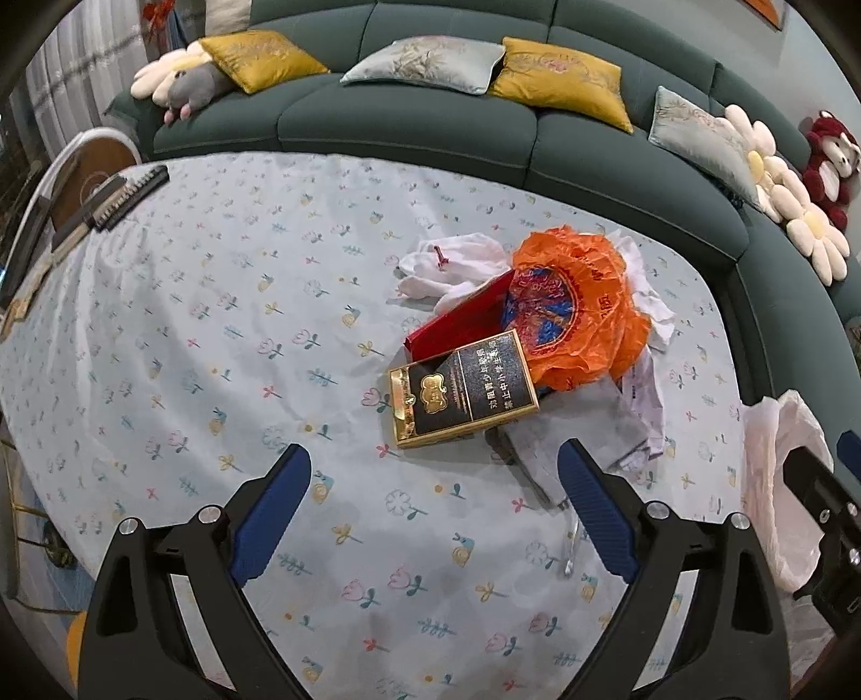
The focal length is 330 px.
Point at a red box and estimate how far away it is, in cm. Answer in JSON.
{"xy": [458, 318], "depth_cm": 21.6}
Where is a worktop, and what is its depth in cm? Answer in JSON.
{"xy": [189, 350], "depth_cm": 23.5}
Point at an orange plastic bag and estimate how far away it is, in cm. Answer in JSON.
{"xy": [576, 313], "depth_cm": 21.4}
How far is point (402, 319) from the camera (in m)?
0.267
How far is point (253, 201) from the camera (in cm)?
34.8
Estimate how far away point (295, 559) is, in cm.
16.7
